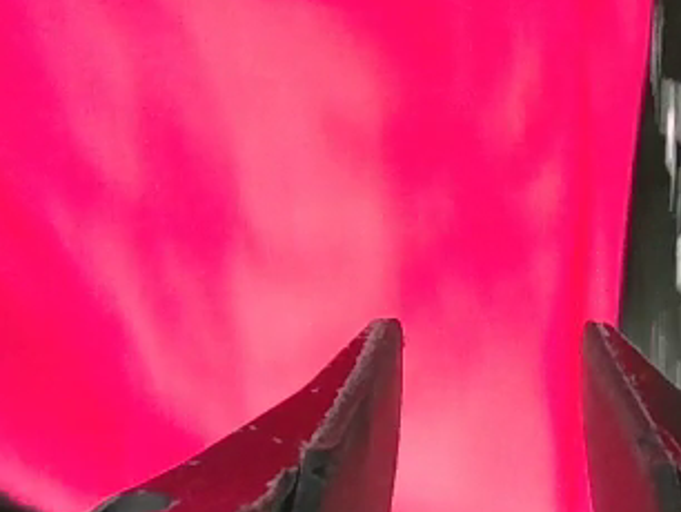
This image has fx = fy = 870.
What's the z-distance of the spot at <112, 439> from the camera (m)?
0.253 m
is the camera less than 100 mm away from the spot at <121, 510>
yes
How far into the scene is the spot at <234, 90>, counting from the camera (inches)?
8.6 in
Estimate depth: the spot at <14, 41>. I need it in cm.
24.0 cm
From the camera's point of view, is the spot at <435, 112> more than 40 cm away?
no
